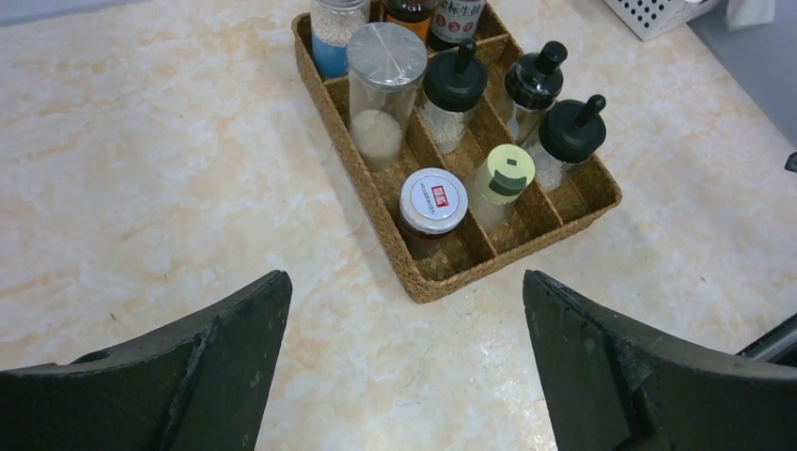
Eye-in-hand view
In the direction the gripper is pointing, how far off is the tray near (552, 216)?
202 millimeters along the approach axis.
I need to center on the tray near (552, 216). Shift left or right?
Right.
